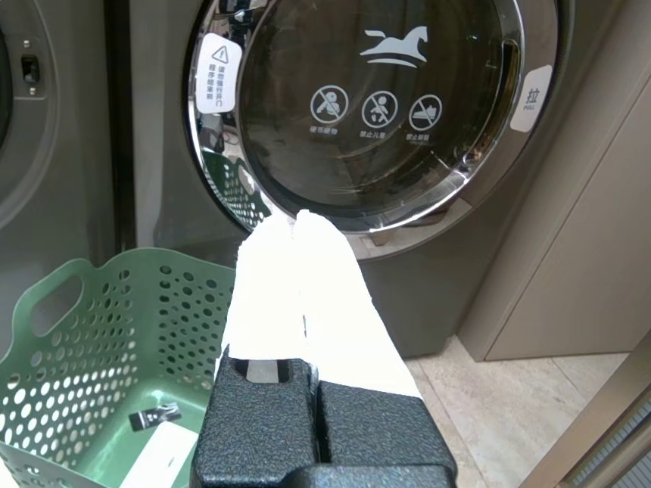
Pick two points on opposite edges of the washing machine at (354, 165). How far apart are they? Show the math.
Physical size ≈ 67.4 cm
Edge pixels: (118, 165), (537, 165)
Apparent size = 537 - 118 = 419 px
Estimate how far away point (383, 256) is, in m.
0.844
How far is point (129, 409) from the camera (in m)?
0.873
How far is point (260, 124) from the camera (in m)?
0.676
